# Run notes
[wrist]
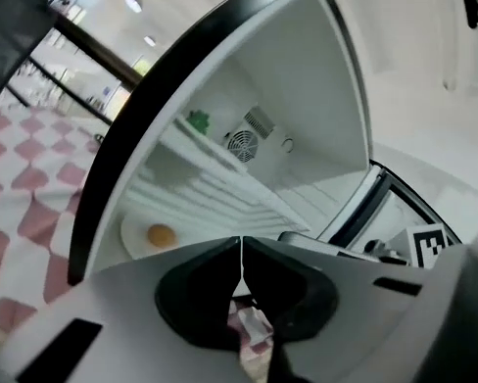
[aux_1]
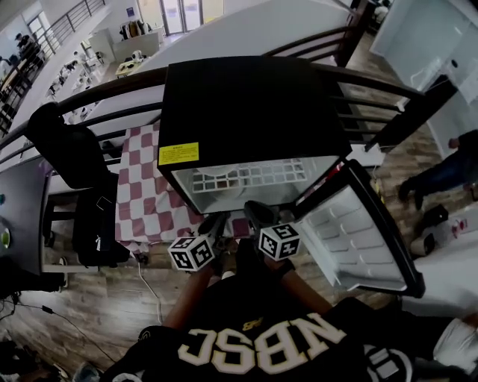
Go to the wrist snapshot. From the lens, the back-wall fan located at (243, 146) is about 33.5 cm away.
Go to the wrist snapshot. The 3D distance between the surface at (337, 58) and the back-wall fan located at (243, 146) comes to 25.4 cm.
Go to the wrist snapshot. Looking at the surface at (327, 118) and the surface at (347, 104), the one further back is the surface at (327, 118).
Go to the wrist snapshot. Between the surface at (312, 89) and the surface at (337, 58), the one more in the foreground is the surface at (337, 58).
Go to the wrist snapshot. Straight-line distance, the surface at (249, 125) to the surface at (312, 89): 16.4 cm.
